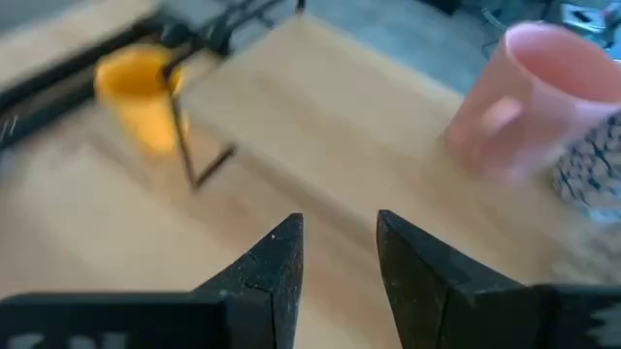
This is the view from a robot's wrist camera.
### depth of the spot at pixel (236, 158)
424mm.

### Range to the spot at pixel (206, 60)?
514mm.

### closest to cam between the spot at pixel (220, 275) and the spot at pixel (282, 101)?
The spot at pixel (220, 275).

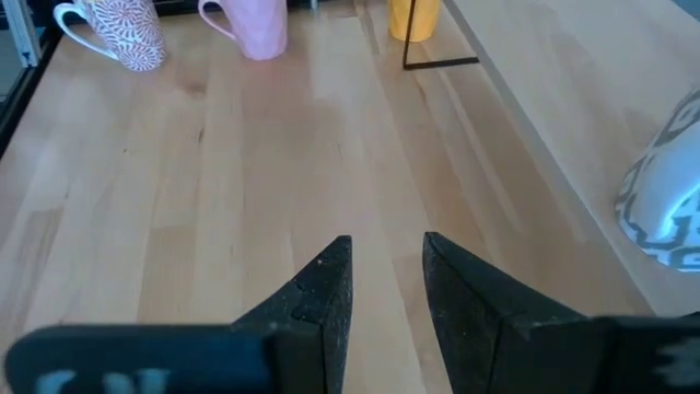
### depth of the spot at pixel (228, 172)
403mm.

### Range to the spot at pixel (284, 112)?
457mm.

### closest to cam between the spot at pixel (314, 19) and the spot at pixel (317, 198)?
The spot at pixel (317, 198).

